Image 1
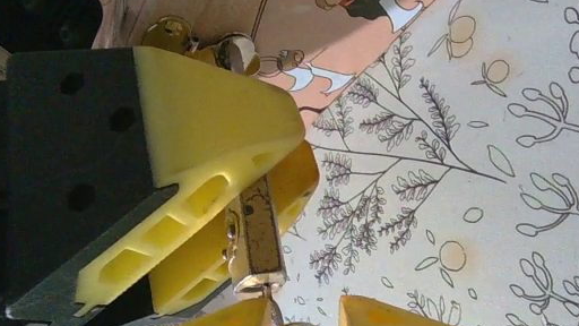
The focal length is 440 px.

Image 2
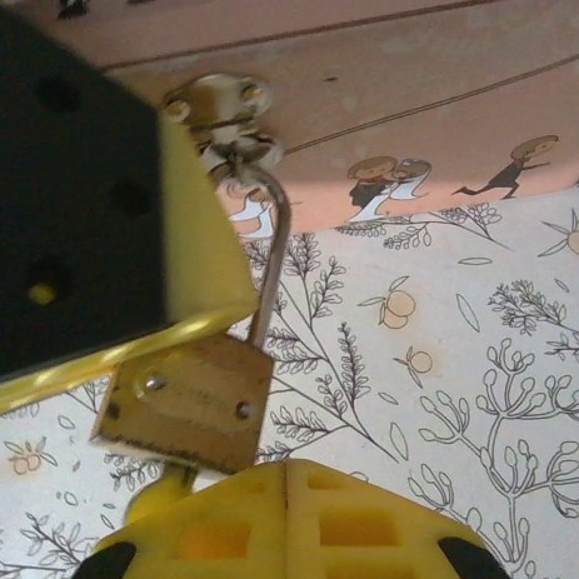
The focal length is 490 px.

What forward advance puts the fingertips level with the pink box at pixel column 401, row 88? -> 0.05 meters
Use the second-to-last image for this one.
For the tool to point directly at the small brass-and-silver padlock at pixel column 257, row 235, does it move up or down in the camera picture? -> up
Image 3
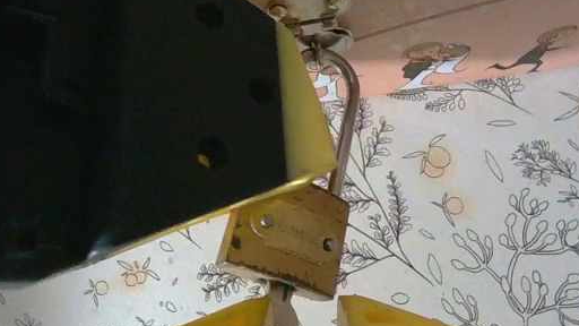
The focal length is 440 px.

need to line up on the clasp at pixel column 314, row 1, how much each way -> 0.00 meters right, then 0.06 meters up
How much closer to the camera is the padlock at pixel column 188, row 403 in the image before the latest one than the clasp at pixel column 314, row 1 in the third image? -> 0.03 meters
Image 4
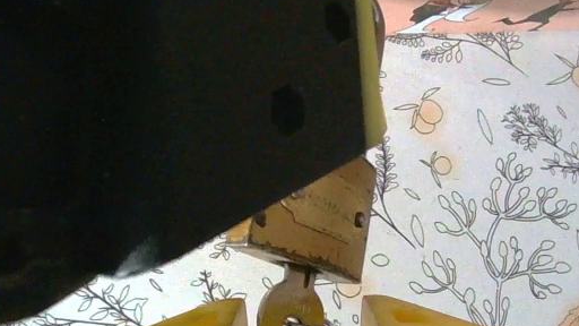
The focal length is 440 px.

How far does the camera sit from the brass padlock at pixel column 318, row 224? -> 0.08 meters
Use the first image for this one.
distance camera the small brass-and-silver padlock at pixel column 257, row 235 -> 0.10 meters
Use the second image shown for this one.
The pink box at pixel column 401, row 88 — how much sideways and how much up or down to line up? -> 0.03 meters right, then 0.07 meters up
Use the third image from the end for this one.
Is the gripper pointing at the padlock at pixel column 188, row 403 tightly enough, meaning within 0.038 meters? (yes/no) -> yes
